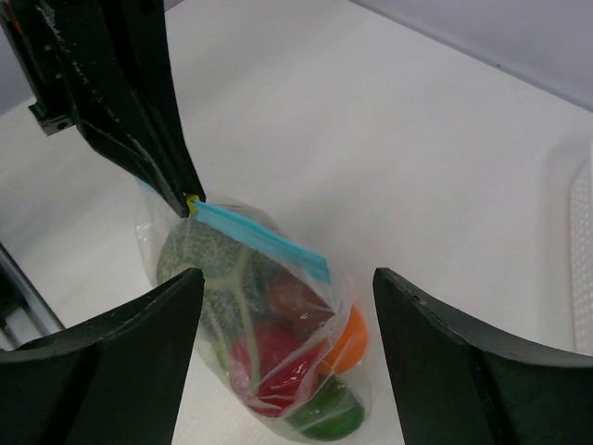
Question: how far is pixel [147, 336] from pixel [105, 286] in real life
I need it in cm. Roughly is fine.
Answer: 41 centimetres

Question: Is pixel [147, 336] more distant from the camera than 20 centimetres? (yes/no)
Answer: no

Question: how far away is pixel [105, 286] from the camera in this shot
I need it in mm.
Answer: 447 millimetres

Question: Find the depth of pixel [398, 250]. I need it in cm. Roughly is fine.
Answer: 44 centimetres

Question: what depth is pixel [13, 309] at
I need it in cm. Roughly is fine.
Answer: 44 centimetres

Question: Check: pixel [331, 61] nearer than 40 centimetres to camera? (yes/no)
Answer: no

